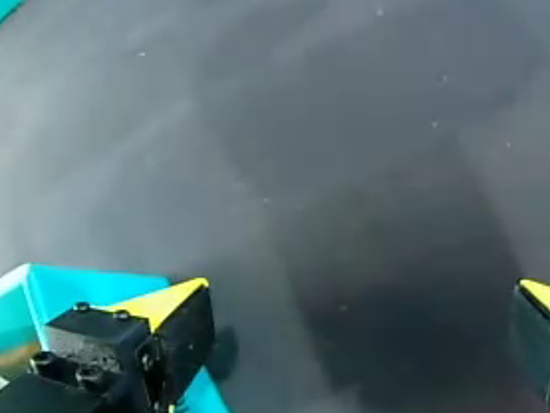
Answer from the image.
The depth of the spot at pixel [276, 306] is 29.6 centimetres.
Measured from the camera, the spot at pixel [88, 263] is 34.6 centimetres away.
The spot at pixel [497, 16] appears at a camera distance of 28.1 centimetres.
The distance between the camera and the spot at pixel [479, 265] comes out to 26.1 centimetres.
